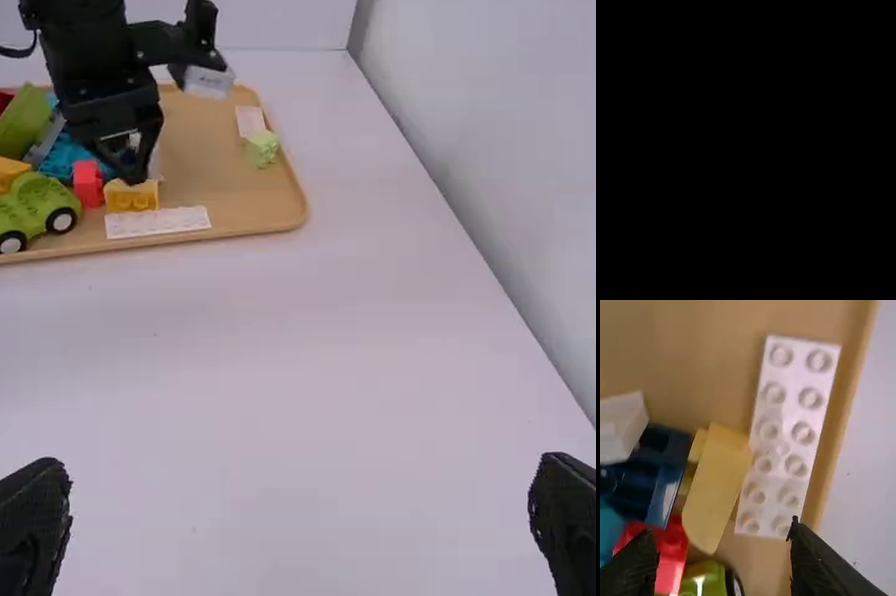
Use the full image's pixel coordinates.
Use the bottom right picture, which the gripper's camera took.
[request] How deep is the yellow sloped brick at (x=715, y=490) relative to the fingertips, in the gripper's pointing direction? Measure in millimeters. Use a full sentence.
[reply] Measured along the approach axis, the fingertips are short of the yellow sloped brick at (x=715, y=490) by 29 mm.
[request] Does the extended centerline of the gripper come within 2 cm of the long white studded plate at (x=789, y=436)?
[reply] nope
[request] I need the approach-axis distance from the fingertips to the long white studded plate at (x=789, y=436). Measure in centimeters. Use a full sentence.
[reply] The approach-axis offset between the TCP and the long white studded plate at (x=789, y=436) is 5.2 cm.
